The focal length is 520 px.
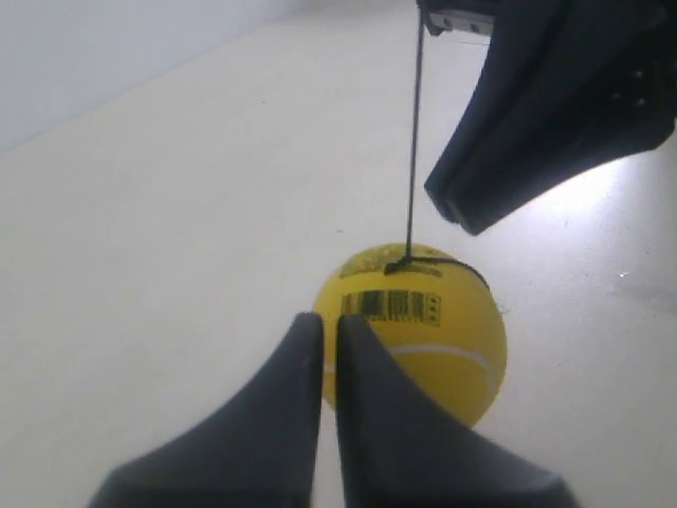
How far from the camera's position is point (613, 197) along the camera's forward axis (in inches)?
15.72

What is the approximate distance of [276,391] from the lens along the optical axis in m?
0.08

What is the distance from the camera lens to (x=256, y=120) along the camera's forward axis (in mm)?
556

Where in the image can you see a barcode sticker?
[392,305]

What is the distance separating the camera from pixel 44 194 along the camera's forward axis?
1.473 feet

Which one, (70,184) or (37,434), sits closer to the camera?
(37,434)

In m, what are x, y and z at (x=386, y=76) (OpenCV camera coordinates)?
(0.062, -0.189, 0.643)

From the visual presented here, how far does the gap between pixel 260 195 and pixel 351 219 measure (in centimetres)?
8.5

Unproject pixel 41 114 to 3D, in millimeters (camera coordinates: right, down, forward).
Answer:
(-307, -121, 548)

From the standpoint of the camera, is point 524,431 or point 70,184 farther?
point 70,184

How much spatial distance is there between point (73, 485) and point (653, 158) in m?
0.47

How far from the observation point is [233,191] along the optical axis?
1.437ft

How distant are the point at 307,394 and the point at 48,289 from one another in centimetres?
32.4

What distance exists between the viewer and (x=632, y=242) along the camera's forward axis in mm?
353

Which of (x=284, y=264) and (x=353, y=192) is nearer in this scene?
(x=284, y=264)

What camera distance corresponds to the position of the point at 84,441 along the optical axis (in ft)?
0.83

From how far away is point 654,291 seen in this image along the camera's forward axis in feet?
1.03

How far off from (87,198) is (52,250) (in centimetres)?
7.1
